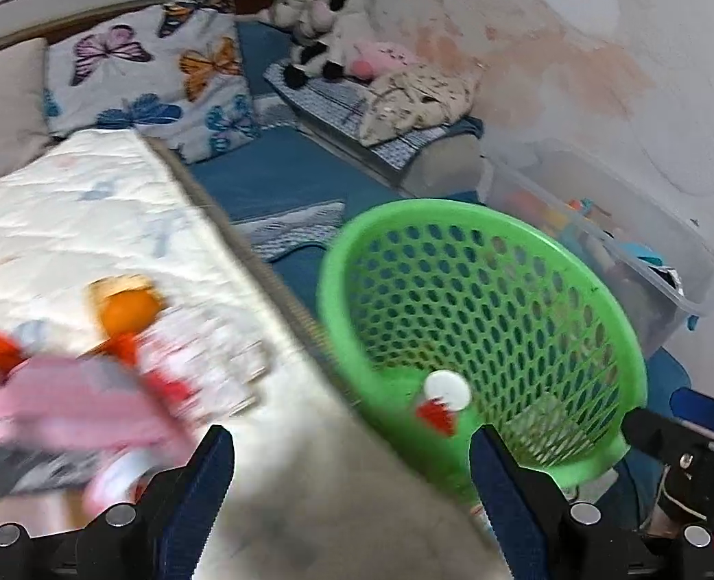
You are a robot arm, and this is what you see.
Q1. Where along the depth axis is the point at (607, 186), counting from the camera?
A1. 76.3 cm

Q2. Compute the depth difference, the point at (253, 258) minus the point at (260, 473).
A2. 14.0 cm

Q3. Camera distance of the point at (602, 382)?
A3. 31.3 cm

Q4. Report the depth value at the point at (101, 442).
A4. 13.4 cm

Q5. Given the point at (623, 64) and the point at (370, 555), return the one farther from the camera.
A5. The point at (623, 64)

